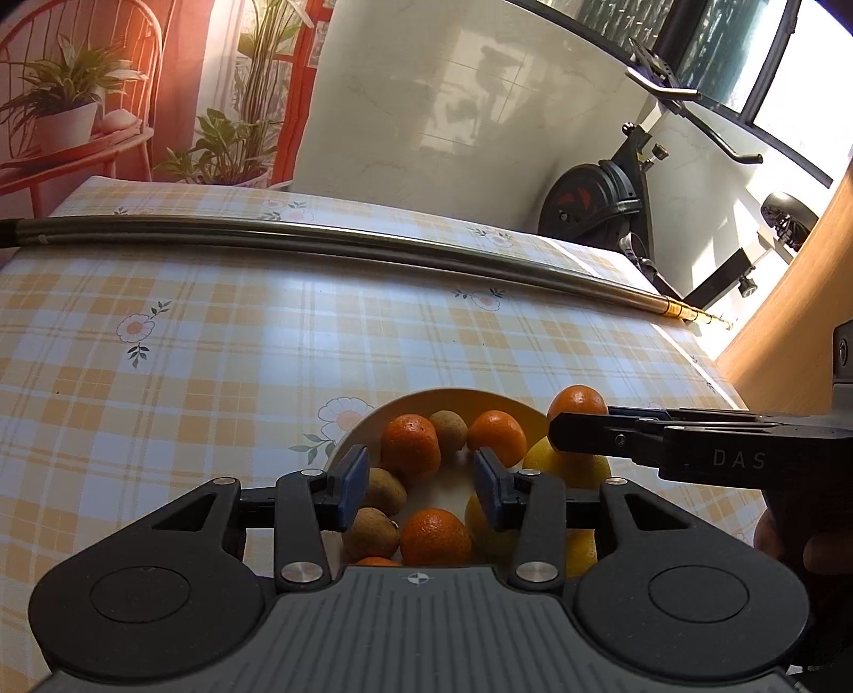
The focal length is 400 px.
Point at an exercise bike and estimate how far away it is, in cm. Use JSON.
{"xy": [612, 198], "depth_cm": 110.5}
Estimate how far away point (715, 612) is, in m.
0.041
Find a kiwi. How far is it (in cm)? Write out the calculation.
Pixel: (450, 429)
Endpoints: (444, 410), (458, 451)
Apparent size = sqrt((458 - 444)**2 + (451 - 410)**2) = 43 px
True size ~ 2.6 cm
Distance = focal length * true size / apparent size = 400 * 2.6 / 43 = 24.2 cm
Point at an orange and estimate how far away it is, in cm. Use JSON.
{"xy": [576, 403], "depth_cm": 18.5}
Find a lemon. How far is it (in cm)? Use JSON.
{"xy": [575, 469], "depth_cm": 19.7}
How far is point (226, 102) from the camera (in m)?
0.728
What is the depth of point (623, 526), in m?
0.069
